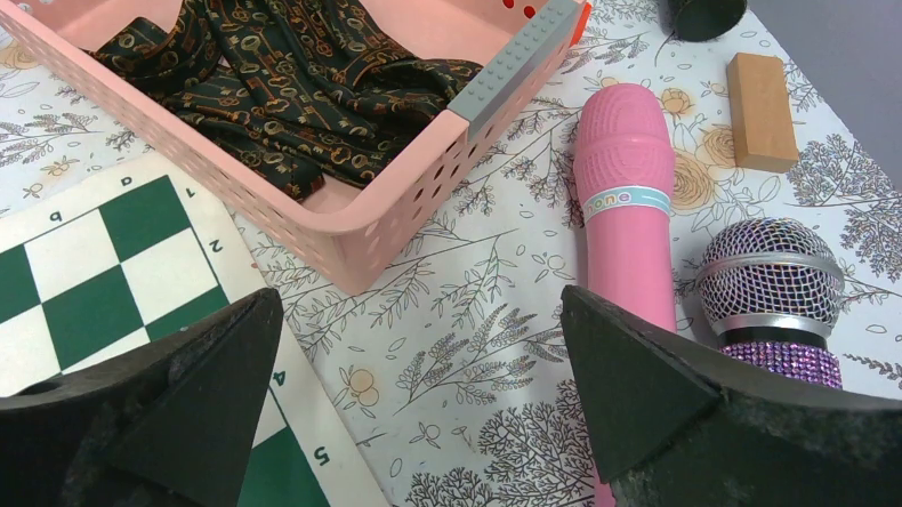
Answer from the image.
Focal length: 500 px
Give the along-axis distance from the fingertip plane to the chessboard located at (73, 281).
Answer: 2.0 inches
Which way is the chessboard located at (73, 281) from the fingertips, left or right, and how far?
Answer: Left by 6.5 inches
